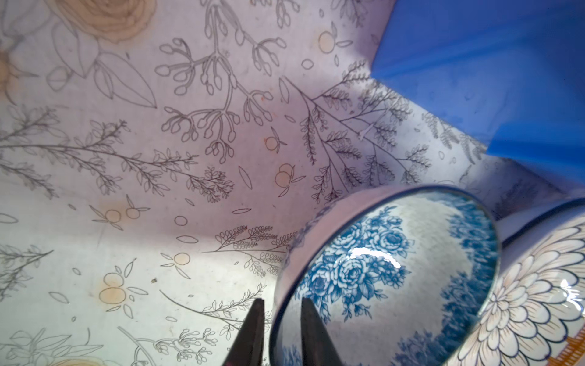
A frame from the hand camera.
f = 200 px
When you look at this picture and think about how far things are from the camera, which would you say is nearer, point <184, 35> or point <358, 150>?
Point <184, 35> is closest.
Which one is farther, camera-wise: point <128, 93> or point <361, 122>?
Point <361, 122> is deeper.
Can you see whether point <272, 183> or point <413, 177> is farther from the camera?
That's point <413, 177>.
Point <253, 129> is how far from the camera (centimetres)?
The camera is 10.8 cm from point <253, 129>.
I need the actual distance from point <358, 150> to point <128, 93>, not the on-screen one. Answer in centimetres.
Around 12.2 cm, point to point.
